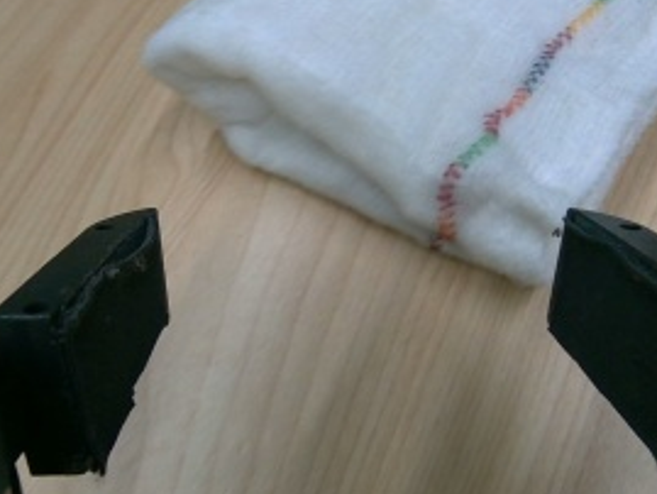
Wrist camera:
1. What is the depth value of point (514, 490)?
0.122 meters, roughly.
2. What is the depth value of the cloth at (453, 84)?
0.137 meters, roughly.
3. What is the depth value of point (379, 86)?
0.138 meters, roughly.
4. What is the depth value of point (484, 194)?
0.129 meters, roughly.
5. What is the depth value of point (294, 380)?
0.141 meters, roughly.
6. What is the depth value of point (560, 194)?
0.126 meters, roughly.
